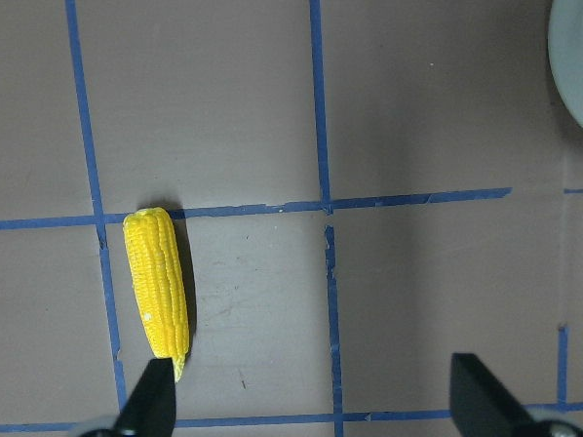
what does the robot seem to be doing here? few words reaching to pick something up
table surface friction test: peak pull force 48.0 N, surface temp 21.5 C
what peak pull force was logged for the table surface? The logged peak pull force was 48.0 N.
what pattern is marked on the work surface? Blue lines form a grid of rectangles across the grey surface.
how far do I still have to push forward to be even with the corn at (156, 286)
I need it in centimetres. 28.4 centimetres
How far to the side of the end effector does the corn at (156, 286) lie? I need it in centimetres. 13.1 centimetres to the left
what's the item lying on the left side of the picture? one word corn
